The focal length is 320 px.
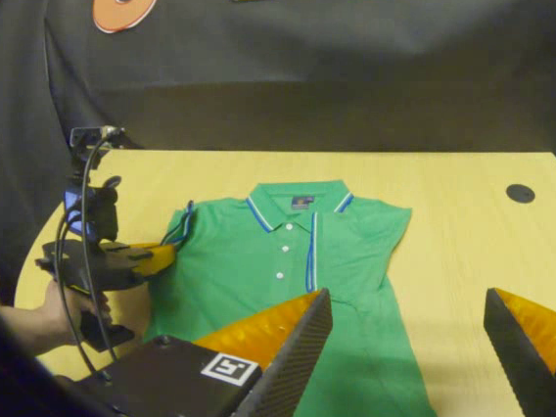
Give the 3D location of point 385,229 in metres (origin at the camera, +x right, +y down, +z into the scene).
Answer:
(0.148, 0.035, 0.420)

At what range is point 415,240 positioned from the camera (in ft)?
1.31

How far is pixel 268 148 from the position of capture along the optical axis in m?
0.65

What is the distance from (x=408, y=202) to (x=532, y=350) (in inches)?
16.56

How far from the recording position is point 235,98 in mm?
561

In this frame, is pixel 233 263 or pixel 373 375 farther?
pixel 233 263

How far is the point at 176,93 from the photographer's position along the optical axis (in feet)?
1.94

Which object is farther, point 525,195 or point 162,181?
point 162,181

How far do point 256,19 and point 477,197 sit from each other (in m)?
0.51

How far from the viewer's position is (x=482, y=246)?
361 millimetres

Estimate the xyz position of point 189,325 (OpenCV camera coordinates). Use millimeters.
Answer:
(-126, 163, 358)

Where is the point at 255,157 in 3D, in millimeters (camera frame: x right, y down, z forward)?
(-49, -117, 650)

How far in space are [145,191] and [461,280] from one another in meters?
0.59

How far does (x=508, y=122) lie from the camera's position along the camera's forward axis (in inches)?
17.17

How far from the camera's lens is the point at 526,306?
0.10 m

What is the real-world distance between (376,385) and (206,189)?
45.6cm

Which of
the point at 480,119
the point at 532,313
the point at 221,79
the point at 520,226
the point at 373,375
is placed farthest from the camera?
the point at 221,79

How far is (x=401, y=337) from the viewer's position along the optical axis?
0.30 meters

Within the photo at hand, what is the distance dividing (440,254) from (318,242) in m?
0.17

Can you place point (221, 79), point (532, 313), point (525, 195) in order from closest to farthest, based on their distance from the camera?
point (532, 313) → point (525, 195) → point (221, 79)

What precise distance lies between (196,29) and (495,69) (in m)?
0.54

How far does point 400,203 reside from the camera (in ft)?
1.53

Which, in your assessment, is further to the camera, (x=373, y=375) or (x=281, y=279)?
(x=281, y=279)
